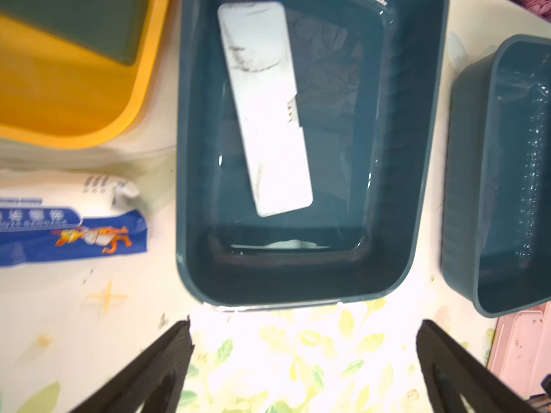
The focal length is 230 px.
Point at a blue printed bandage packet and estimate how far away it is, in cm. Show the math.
Location: (50, 215)
Edge pixels: (55, 171), (64, 259)
Span in pixels = sqrt((64 - 55)^2 + (259 - 171)^2) = 88 px
Physical span ≈ 7.5 cm
Distance = focal length * physical span / span in pixels = 230 * 7.5 / 88 = 19.6 cm
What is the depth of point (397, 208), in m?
0.287
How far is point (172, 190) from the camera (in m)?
0.243
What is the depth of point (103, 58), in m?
0.209
